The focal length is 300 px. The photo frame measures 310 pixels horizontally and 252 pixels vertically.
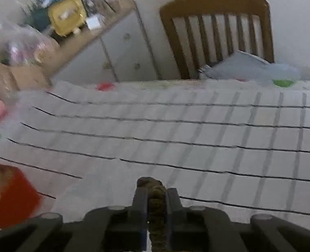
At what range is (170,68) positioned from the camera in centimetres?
135.7

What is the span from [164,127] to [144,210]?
15.02 inches

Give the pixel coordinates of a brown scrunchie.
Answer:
(158, 228)

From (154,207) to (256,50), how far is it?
1010 millimetres

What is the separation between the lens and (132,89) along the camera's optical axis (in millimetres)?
623

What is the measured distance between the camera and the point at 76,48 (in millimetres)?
933

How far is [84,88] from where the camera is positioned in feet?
2.250

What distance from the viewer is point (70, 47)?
0.971 m

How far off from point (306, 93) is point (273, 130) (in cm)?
10.3

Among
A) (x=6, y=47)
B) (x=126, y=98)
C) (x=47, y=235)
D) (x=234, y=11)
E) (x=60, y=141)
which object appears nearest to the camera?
(x=47, y=235)

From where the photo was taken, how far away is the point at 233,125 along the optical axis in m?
0.434

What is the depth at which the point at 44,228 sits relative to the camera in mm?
81

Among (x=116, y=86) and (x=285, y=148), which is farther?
(x=116, y=86)

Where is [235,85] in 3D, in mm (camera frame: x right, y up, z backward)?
(142, 73, -519)

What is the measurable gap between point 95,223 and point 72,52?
2.950 feet

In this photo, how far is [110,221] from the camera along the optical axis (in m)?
0.093

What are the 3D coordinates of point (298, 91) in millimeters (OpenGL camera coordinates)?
(232, 55, -447)

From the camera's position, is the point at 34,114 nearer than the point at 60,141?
No
